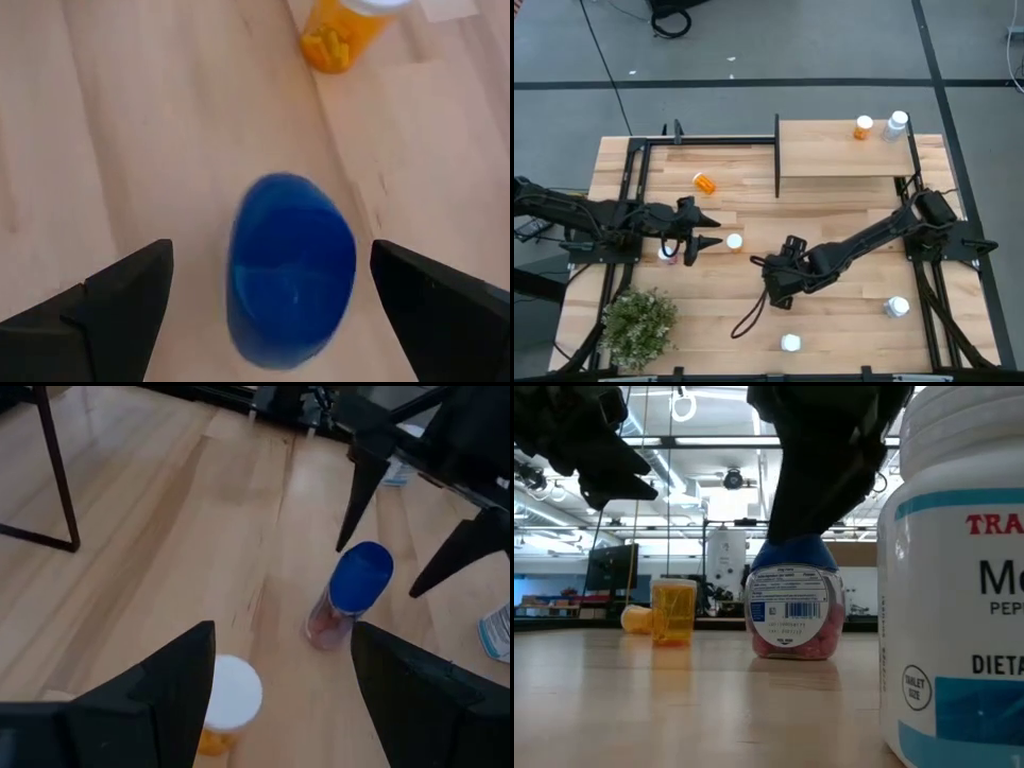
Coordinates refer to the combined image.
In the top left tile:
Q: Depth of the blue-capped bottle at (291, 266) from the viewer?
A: The range from the camera to the blue-capped bottle at (291, 266) is 10.4 cm.
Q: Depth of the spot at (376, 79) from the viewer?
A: The range from the camera to the spot at (376, 79) is 22.6 cm.
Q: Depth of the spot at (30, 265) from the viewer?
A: The range from the camera to the spot at (30, 265) is 17.6 cm.
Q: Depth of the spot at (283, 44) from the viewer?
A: The range from the camera to the spot at (283, 44) is 22.1 cm.
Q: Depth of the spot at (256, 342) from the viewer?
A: The range from the camera to the spot at (256, 342) is 10.6 cm.
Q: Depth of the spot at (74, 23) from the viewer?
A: The range from the camera to the spot at (74, 23) is 20.5 cm.
